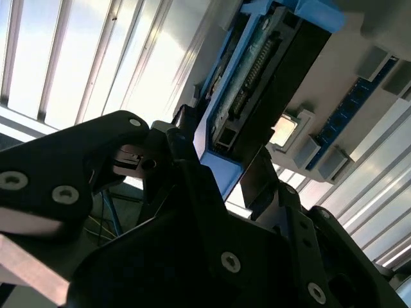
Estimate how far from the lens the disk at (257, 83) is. 4.3 inches
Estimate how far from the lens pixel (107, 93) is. 10.7 inches
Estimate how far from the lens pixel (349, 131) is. 11.1 inches
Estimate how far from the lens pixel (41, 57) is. 9.9 inches
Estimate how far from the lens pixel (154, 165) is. 4.3 inches
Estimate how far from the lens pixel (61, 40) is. 9.6 inches
